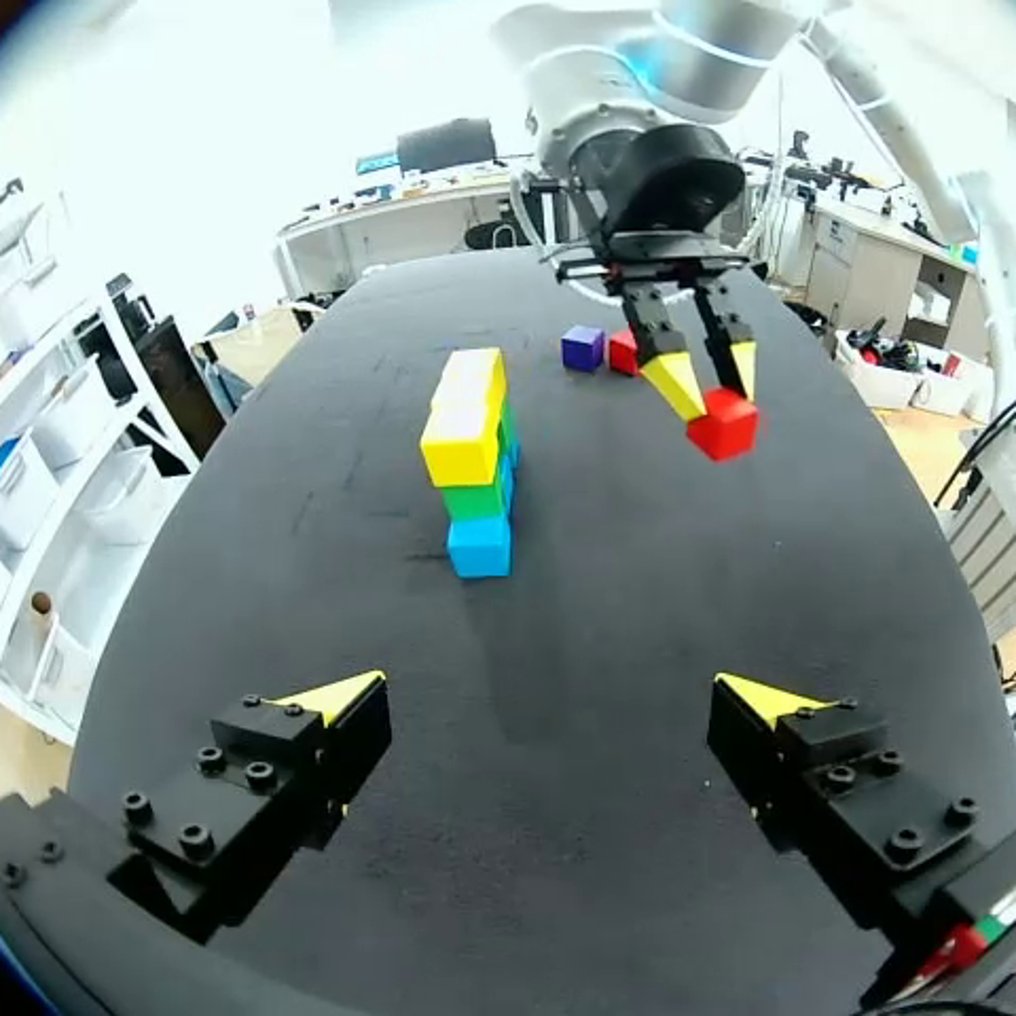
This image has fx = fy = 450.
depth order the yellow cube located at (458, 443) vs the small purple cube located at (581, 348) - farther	small purple cube
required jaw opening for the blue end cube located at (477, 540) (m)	0.03
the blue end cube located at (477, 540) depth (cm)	24
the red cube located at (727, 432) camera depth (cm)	23
